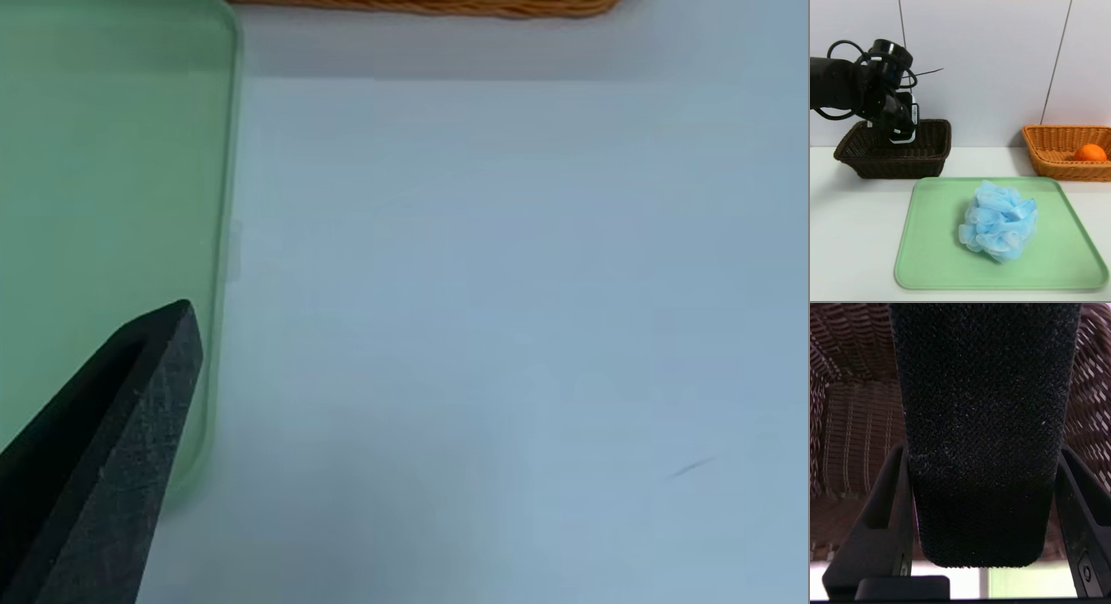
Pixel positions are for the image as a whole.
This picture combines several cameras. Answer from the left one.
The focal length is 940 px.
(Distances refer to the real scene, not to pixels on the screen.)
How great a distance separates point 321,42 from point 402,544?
258mm

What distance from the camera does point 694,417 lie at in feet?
1.30

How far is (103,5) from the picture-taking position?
19.46 inches

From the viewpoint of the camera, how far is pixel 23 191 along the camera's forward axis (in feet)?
1.48

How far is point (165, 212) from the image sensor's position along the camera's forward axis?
444 mm

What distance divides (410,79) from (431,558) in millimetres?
239

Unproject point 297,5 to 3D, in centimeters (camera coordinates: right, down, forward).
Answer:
(-5.3, -15.1, 49.8)

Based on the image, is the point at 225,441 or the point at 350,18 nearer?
the point at 225,441

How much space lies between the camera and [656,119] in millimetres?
464

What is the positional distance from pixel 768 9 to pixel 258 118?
27.1 cm

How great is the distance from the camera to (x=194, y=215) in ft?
1.45

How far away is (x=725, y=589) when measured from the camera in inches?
14.26

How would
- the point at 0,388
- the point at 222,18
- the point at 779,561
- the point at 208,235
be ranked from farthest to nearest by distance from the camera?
the point at 222,18, the point at 208,235, the point at 0,388, the point at 779,561

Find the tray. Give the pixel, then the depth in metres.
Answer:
(46,136), 0.463 metres

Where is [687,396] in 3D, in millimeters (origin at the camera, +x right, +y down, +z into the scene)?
(123, 41, 399)

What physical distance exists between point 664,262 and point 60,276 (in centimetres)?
27.2

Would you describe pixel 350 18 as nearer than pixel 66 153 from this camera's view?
No

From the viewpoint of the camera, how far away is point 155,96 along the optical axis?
0.47 meters
